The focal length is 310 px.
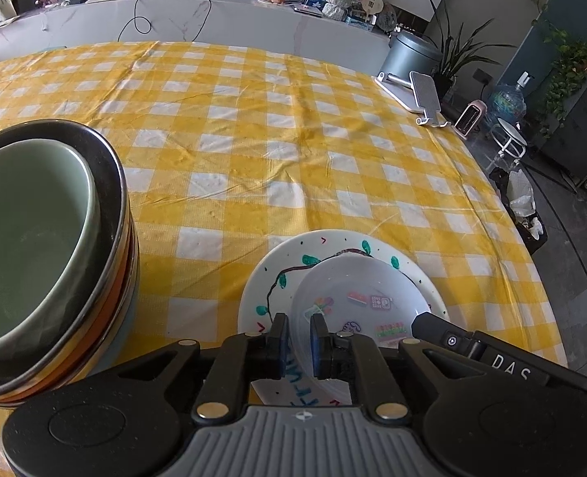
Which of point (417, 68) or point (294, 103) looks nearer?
point (294, 103)

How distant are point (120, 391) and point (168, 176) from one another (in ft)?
0.63

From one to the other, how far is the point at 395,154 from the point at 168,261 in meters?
0.27

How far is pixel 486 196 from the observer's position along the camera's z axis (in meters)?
0.35

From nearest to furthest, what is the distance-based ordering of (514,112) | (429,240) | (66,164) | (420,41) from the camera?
(66,164) → (429,240) → (420,41) → (514,112)

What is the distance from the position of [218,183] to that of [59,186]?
138 millimetres

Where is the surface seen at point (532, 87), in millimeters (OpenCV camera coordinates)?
(1774, -1159, 1544)

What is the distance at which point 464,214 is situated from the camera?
301mm

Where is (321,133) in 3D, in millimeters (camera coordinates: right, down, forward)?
(30, -113, 313)

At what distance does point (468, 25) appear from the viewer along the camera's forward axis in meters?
1.28

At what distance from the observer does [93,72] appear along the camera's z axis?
0.29 m

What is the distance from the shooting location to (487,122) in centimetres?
164.2

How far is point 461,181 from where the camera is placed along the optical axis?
0.34 meters

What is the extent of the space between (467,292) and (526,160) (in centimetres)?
227.8

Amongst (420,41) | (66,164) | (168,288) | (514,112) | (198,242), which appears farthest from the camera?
(514,112)

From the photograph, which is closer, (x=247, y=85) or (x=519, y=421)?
(x=519, y=421)

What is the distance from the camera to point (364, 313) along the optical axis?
0.588 ft

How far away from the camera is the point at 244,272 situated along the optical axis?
7.59 inches

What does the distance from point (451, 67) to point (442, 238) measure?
167.5cm

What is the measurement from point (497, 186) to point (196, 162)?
2.615 ft

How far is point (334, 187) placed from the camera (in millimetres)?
266

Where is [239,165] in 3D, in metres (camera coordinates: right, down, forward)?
(-0.045, -0.062, 0.251)
